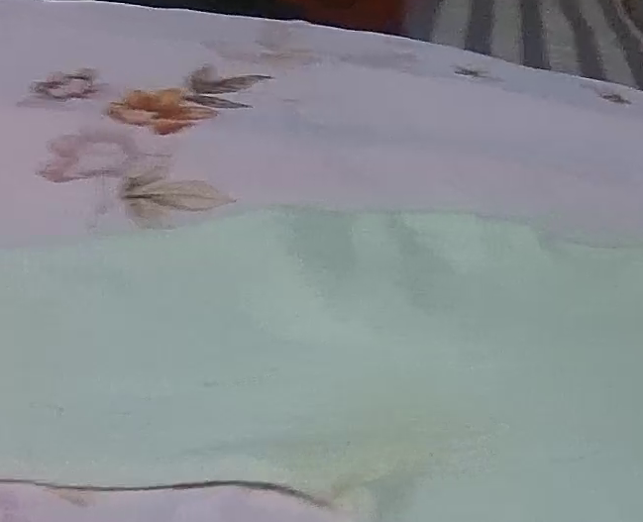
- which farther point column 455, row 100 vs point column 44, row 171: point column 455, row 100
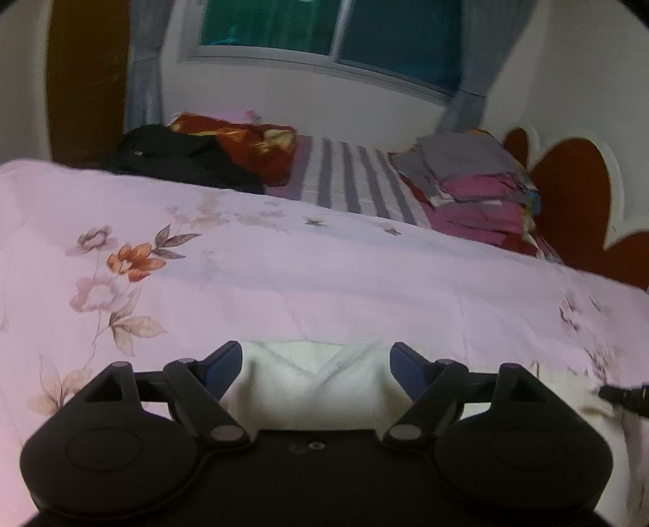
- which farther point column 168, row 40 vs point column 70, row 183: point column 168, row 40
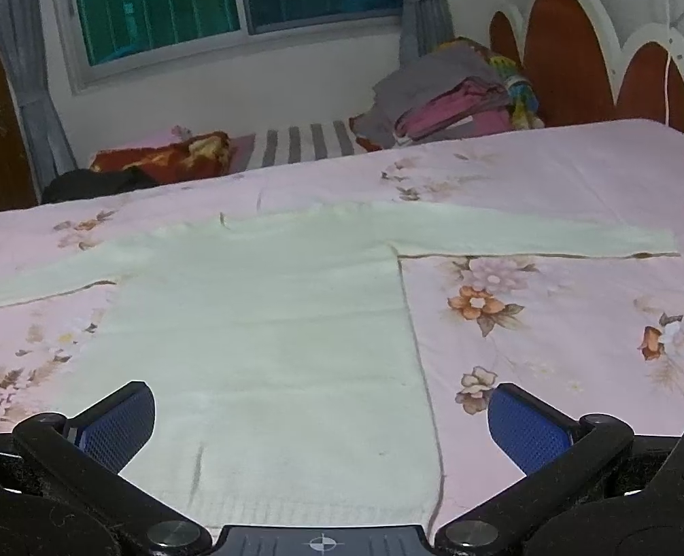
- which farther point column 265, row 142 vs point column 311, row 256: point column 265, row 142
